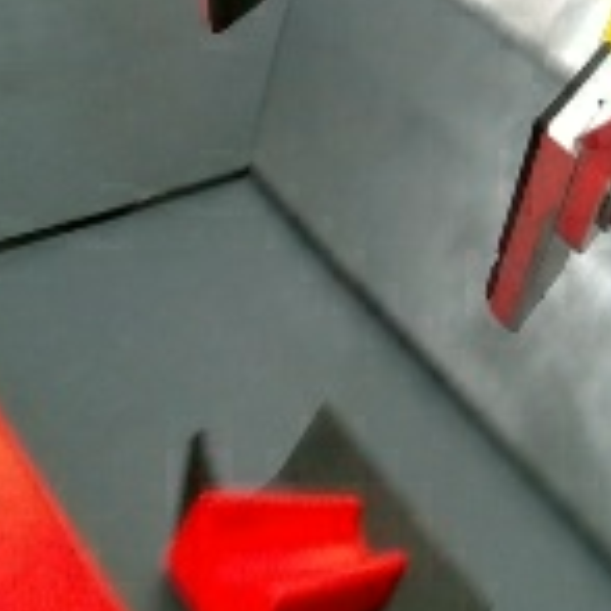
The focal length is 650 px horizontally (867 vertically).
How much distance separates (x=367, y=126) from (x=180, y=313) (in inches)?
7.89

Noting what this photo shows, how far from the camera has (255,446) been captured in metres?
0.39

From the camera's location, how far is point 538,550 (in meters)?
0.40

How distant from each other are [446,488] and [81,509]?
0.22 meters

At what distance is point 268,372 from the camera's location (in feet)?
1.42

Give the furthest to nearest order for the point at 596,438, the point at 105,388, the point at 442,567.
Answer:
the point at 596,438
the point at 105,388
the point at 442,567

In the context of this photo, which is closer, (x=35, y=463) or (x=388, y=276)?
(x=35, y=463)

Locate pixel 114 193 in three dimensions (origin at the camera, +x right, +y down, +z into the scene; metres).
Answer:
(-0.140, -0.062, 0.477)

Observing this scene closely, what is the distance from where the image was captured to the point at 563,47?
0.58 metres

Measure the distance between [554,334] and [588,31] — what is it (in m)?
0.24

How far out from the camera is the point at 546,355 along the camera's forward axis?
44.7cm

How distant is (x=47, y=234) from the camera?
0.45 m

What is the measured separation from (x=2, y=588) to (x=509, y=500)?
0.30 metres

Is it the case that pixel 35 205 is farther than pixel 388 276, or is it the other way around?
pixel 388 276

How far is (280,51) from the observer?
0.58 metres

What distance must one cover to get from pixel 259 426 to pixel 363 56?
275 mm

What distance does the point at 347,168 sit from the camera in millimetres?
532

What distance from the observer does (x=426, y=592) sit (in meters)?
0.33

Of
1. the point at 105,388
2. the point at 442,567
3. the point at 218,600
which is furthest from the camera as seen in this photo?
the point at 105,388

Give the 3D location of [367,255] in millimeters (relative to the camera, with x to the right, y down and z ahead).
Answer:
(49, -30, 506)

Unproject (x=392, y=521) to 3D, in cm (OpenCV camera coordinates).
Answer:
(4.6, 8.5, 34.8)

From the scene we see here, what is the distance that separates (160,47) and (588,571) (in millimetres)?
412

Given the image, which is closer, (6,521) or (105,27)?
(6,521)
